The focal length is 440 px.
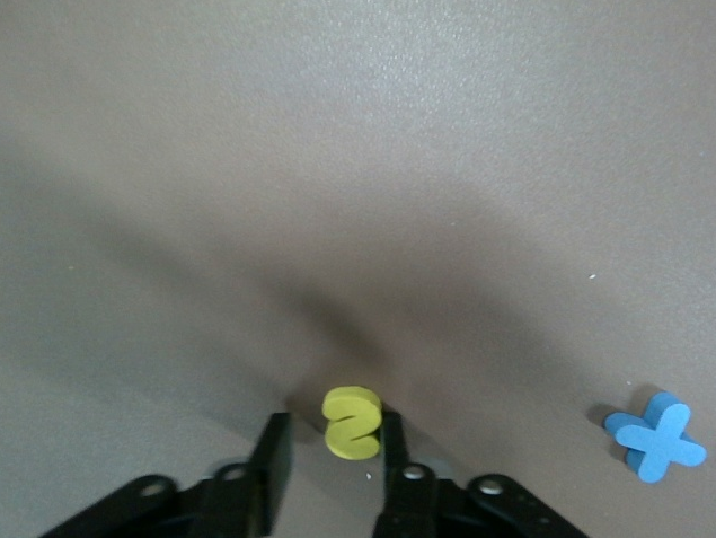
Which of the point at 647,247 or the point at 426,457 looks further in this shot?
the point at 426,457

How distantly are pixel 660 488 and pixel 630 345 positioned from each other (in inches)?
2.20

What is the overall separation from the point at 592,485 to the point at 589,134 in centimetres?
12.0

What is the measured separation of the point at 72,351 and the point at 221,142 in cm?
9.6

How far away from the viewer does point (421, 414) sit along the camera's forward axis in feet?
0.50

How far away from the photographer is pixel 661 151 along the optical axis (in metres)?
0.13

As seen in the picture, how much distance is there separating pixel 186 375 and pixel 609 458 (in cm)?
15.2

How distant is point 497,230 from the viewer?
0.14m

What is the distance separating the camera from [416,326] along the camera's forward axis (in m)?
0.14

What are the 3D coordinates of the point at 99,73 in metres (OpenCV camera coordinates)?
(-0.081, -0.061, 0.136)

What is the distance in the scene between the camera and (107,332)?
157 millimetres

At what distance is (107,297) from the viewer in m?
0.15

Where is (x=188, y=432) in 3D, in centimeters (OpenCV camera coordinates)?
(-6.4, 6.1, 16.3)

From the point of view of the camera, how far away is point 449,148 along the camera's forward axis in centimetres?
13.2

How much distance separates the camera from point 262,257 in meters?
0.14

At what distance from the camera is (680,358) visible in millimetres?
139

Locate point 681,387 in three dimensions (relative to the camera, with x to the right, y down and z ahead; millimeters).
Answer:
(107, 39, 142)

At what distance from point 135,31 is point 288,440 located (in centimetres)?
14.1

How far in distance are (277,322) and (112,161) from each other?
75 mm

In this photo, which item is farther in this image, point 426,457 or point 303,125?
point 426,457

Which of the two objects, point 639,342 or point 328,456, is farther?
point 328,456
